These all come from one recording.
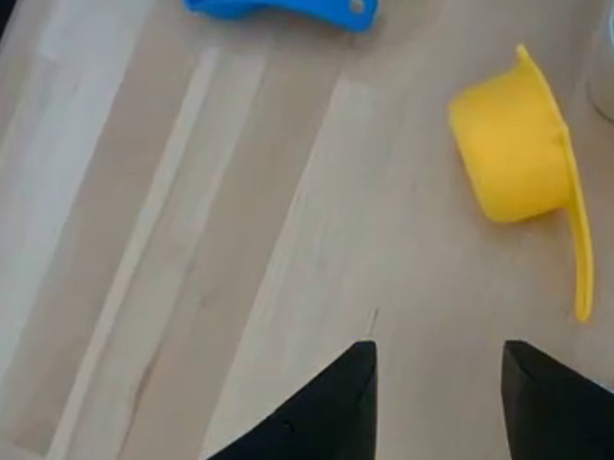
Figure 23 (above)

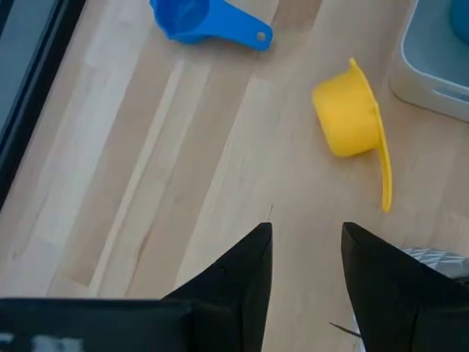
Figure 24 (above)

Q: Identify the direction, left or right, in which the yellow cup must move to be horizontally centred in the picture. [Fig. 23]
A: Left.
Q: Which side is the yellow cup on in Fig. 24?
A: Right.
